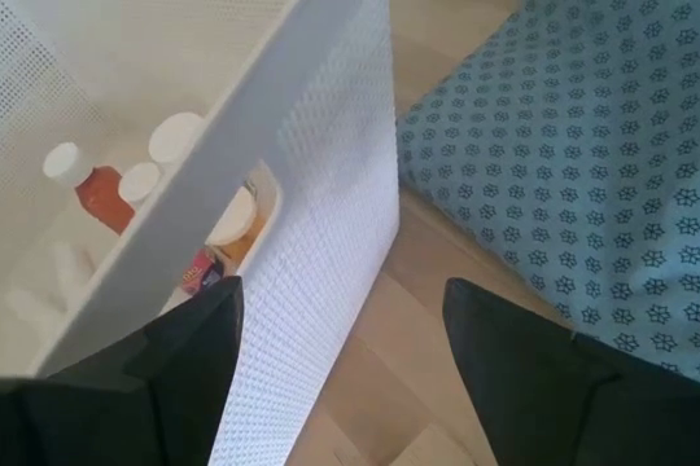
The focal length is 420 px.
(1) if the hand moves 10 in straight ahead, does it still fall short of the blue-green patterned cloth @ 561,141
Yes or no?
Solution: No.
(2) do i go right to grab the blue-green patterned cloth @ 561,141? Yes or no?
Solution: Yes.
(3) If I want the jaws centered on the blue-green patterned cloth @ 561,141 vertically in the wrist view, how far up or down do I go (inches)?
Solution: 0.7 in up relative to the gripper axis.
